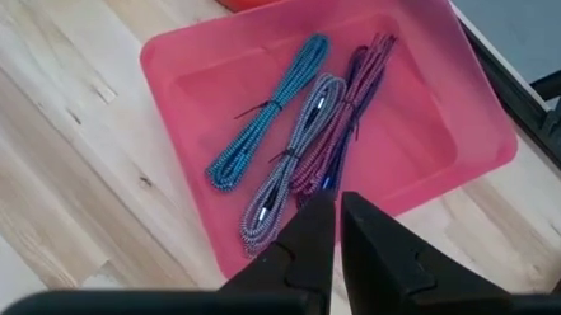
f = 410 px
the surface at <138, 38> camera depth:
36.1 centimeters
est. distance the surface at <15, 78> to the surface at <13, 107>:
2.5 centimeters
the surface at <368, 161> depth estimate:
37.2 centimeters
